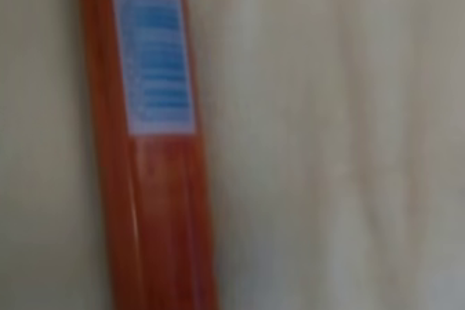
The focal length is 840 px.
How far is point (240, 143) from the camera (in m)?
0.240
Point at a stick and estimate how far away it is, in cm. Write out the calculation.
Pixel: (155, 201)
Opposite edges: (101, 190), (206, 178)
Span in pixels = sqrt((206 - 101)^2 + (190 - 178)^2) = 106 px
True span: about 2.7 cm
Distance = focal length * true span / span in pixels = 840 * 2.7 / 106 = 21.4 cm
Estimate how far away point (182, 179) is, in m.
0.218
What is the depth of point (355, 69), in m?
0.242
